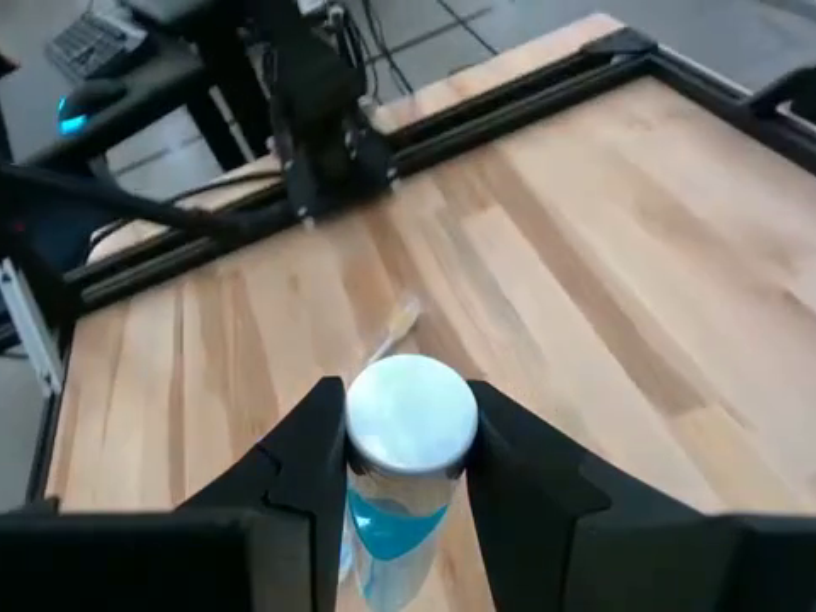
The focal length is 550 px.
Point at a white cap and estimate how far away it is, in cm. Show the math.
Pixel: (410, 402)
Opposite edges: (345, 414), (476, 414)
Apparent size = 476 - 345 = 131 px
Physical size ≈ 2.1 cm
Distance = focal length × physical size / apparent size = 550 × 2.1 / 131 = 8.8 cm
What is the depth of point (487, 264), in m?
0.509
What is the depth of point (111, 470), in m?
0.489
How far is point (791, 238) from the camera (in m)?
0.425
